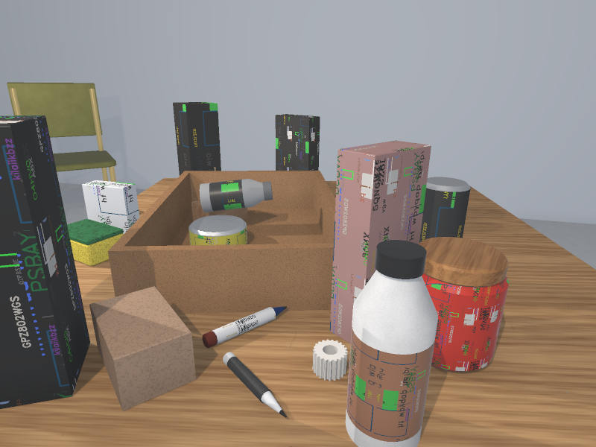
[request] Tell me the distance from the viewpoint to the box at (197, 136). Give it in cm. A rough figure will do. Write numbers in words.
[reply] eighty-three centimetres
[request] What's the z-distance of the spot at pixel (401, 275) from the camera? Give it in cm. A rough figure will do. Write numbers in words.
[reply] twenty-three centimetres
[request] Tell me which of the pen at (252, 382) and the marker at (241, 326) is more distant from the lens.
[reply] the marker
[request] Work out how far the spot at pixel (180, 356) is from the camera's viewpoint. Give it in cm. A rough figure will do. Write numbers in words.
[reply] thirty-two centimetres
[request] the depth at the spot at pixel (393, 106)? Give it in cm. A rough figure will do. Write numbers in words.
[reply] two hundred sixty-eight centimetres
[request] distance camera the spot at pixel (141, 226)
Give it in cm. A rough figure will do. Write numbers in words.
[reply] forty-seven centimetres
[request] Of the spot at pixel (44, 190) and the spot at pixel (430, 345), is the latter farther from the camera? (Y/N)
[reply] N
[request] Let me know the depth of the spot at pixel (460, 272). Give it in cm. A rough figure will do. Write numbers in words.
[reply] thirty-one centimetres
